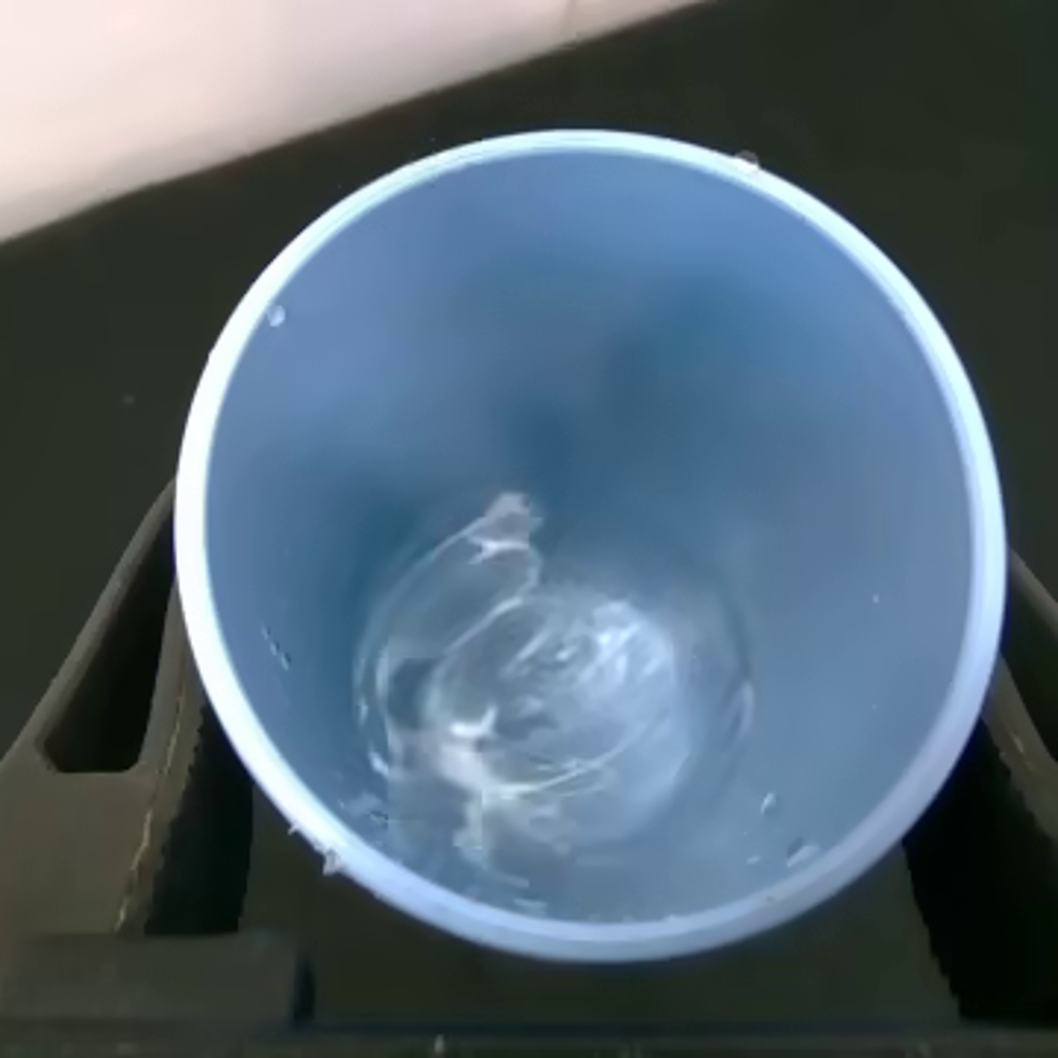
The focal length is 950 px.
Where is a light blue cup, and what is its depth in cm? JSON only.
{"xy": [583, 324], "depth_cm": 10.7}
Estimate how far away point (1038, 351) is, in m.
0.284
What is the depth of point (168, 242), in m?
0.302
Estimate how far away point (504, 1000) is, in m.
0.220
